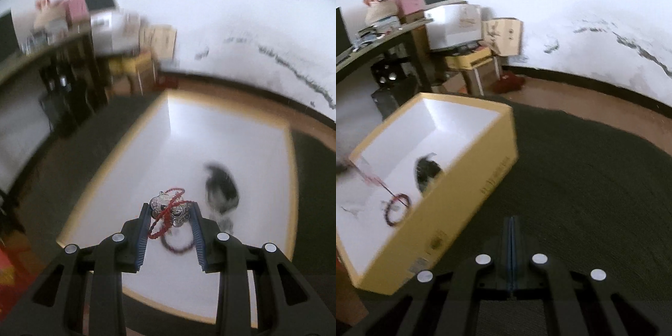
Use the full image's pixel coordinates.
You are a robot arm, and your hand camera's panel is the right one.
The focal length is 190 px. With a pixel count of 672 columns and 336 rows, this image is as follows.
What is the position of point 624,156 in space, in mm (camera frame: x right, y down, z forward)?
(233, -24, 307)

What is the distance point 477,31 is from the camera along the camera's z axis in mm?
1257

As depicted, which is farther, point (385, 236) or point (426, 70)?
point (426, 70)

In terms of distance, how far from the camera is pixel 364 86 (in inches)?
38.43

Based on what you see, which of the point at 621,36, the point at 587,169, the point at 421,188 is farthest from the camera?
the point at 621,36

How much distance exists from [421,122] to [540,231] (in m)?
0.355

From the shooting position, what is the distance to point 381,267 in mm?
147

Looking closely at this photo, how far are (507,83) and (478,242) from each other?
55.69 inches

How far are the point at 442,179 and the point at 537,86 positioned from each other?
1.475 m

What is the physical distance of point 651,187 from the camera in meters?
0.254

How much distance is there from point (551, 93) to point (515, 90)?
29.6cm

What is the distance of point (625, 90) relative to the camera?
1.143 m

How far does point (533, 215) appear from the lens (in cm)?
26.6

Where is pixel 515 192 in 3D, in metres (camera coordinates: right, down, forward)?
(0.018, 0.039, 0.297)

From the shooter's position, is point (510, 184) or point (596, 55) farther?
point (596, 55)

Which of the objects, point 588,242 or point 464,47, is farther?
point 464,47

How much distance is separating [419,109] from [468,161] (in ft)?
0.837

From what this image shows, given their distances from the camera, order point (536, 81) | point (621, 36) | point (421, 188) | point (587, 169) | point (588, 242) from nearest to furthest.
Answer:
1. point (588, 242)
2. point (421, 188)
3. point (587, 169)
4. point (621, 36)
5. point (536, 81)

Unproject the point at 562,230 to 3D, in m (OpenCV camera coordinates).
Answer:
(0.083, 0.088, 0.243)

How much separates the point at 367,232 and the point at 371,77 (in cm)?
129.3

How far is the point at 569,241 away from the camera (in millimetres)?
231

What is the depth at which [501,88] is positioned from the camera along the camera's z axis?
142.4cm

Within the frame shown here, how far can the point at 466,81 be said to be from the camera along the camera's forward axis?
51.09 inches
